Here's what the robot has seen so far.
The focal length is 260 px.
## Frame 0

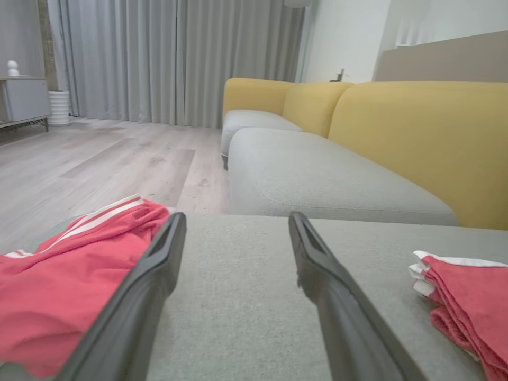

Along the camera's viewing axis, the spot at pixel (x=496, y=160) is 68 centimetres out.
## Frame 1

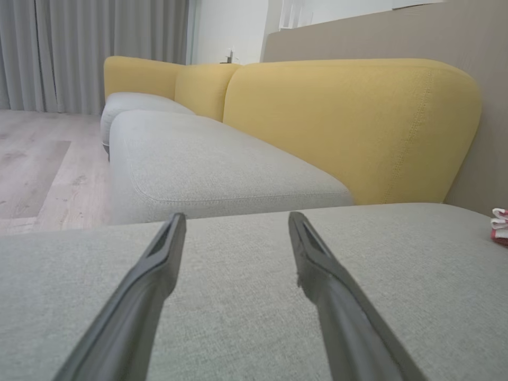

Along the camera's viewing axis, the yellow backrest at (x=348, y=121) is 78 centimetres out.
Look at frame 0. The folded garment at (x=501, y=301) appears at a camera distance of 23 centimetres.
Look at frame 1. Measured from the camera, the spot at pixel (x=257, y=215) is 36 centimetres away.
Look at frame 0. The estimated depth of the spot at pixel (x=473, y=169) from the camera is 74 centimetres.
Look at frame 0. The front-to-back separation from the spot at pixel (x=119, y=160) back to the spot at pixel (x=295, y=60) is 171 centimetres.
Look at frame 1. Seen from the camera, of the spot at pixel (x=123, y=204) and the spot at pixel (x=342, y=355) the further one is the spot at pixel (x=123, y=204).
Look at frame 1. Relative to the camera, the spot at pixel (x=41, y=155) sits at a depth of 148 centimetres.
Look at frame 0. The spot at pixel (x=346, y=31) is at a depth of 224 centimetres.
